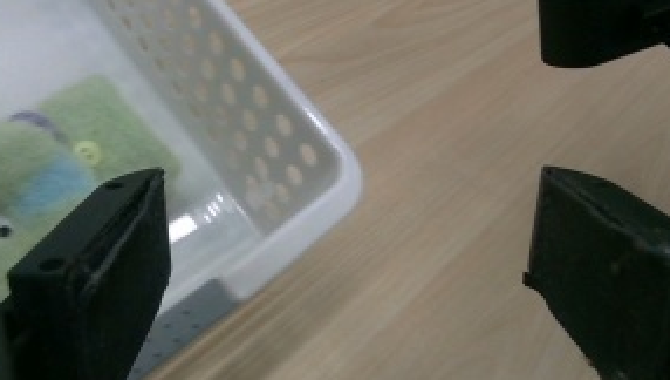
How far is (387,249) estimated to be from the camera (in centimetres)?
26.8

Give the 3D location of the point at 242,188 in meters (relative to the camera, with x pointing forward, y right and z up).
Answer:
(0.238, -0.044, 0.001)

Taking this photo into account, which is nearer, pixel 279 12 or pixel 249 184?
pixel 249 184

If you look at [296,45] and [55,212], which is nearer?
[55,212]

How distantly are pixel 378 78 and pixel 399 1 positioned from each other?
83 mm

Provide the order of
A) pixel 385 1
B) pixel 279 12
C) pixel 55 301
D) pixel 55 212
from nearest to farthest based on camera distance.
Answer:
pixel 55 301 → pixel 55 212 → pixel 279 12 → pixel 385 1

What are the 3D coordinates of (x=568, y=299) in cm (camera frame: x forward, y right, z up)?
(9.0, 4.0, -1.9)

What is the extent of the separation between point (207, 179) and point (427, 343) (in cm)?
13.3

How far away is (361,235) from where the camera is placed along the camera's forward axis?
266mm

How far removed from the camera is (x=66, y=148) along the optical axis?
0.607ft

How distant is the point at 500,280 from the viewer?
0.28 m

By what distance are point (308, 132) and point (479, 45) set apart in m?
0.24

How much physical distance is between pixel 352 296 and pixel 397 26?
19.9cm

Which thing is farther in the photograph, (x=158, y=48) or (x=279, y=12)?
(x=279, y=12)

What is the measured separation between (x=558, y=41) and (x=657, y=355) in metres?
0.09

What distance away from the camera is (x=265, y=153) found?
21.1 cm

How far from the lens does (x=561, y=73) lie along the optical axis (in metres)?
0.40

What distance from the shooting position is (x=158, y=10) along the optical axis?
0.721ft

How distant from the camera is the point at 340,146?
180 millimetres

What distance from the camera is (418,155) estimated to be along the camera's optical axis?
0.31 metres

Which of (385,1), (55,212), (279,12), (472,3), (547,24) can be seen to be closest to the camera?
(547,24)

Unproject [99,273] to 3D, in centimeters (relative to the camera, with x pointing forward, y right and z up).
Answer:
(6.3, -2.9, -1.0)

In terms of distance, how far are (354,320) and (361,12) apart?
0.21 m
